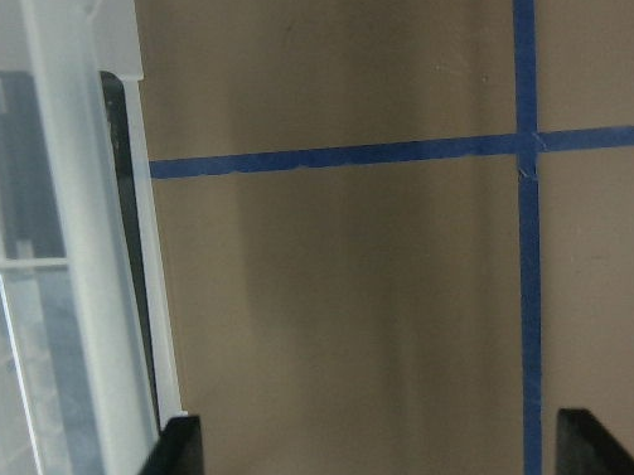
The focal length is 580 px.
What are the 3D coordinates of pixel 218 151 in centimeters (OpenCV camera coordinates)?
(-5.2, -4.5, 30.9)

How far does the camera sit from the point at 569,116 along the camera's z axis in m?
0.277

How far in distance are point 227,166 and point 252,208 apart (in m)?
0.026

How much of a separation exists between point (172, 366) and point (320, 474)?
10.7 cm

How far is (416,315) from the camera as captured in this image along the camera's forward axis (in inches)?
12.36

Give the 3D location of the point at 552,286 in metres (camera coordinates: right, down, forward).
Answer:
(0.122, 0.025, 0.299)

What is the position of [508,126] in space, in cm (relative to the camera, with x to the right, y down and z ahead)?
(9.5, -5.5, 28.3)

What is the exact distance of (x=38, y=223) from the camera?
0.557 feet

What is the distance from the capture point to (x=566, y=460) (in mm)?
140

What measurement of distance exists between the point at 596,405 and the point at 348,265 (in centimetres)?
15.3

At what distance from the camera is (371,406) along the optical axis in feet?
1.087

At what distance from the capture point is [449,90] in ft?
0.928

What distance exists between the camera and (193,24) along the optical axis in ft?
0.966

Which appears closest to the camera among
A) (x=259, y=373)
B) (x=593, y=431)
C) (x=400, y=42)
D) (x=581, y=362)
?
(x=593, y=431)

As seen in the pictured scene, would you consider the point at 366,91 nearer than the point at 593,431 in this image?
No

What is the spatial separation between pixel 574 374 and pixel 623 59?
0.163m

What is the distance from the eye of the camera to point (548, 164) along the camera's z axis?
28.4 cm

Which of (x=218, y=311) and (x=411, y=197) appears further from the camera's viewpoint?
(x=218, y=311)

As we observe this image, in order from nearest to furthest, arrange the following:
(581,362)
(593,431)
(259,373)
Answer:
(593,431) → (581,362) → (259,373)

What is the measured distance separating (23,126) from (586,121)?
0.794 ft

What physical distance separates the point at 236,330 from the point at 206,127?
11.4 cm

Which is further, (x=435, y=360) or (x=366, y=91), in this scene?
(x=435, y=360)

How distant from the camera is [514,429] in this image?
1.055ft
